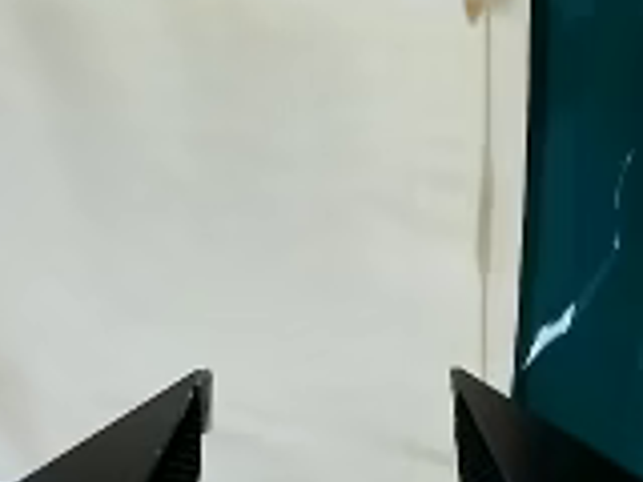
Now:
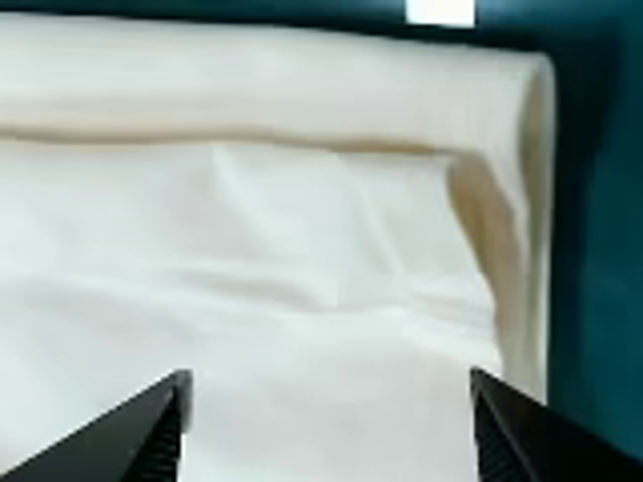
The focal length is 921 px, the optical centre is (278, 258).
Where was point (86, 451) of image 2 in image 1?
on the gripper
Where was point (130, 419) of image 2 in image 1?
on the gripper
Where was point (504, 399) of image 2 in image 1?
on the gripper
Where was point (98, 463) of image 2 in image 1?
on the gripper
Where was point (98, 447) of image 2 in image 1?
on the gripper
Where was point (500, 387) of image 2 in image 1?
on the gripper
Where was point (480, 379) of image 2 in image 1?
on the gripper
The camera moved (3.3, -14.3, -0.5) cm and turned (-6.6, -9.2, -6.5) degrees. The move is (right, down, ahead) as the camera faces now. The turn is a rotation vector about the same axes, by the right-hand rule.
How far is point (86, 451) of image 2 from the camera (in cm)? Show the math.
In image 1: it moves with the camera, so can't triangulate
Depth ≈ 13.1 cm
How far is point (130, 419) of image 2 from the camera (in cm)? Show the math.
In image 1: it moves with the camera, so can't triangulate
Depth ≈ 14.3 cm
